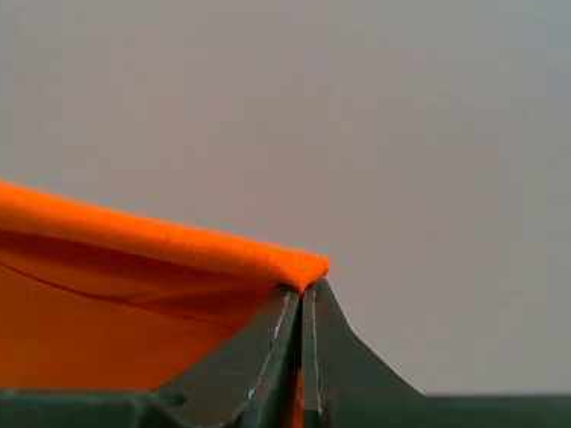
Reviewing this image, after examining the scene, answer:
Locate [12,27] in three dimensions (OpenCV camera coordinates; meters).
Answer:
(-0.300, -0.206, 0.679)

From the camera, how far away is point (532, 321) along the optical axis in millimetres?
545

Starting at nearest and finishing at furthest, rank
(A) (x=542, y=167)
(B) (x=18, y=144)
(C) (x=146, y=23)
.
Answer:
(A) (x=542, y=167)
(C) (x=146, y=23)
(B) (x=18, y=144)

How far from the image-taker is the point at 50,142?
2.326ft

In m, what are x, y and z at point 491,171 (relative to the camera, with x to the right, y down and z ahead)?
(0.184, -0.038, 0.518)

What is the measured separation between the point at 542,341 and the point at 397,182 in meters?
0.206

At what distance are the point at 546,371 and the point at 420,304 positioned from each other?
136mm

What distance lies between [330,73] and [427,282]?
0.222m

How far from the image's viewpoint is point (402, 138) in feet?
1.778

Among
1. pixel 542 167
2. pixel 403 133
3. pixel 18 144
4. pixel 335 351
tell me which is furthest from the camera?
pixel 18 144

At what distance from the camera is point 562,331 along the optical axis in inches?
21.11

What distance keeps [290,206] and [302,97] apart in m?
0.112

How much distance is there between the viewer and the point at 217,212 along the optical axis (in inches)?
25.49

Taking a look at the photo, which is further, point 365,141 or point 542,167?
point 365,141

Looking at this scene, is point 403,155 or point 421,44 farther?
point 403,155

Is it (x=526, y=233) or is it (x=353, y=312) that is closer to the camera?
(x=526, y=233)

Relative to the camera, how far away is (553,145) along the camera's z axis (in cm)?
49.0

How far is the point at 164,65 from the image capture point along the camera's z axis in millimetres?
618

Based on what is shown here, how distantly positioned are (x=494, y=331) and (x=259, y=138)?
301mm

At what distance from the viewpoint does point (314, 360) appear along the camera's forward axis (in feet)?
0.299

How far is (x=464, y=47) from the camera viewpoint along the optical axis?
496 mm

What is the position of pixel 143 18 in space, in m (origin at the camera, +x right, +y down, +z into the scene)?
(-0.142, -0.196, 0.611)

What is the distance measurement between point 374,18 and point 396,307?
0.281 meters
